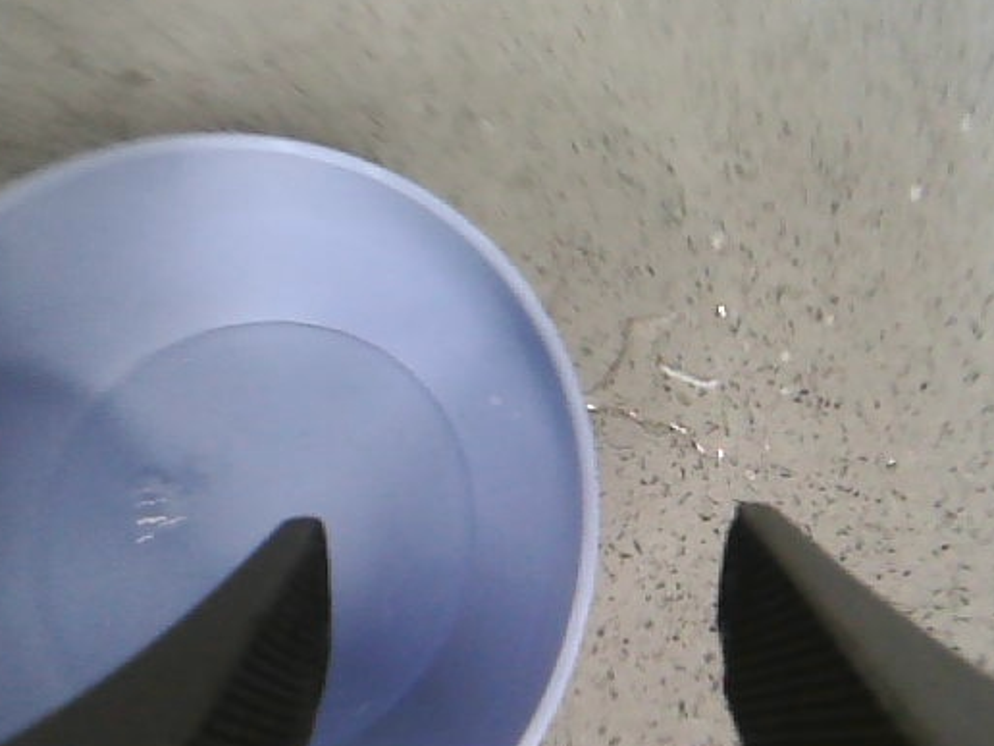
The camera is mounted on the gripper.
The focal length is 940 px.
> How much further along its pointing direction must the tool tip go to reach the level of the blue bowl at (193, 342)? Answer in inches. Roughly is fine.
5 inches
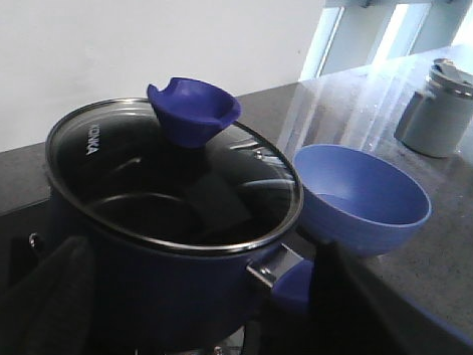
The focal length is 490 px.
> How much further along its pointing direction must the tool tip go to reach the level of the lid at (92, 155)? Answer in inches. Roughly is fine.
7 inches
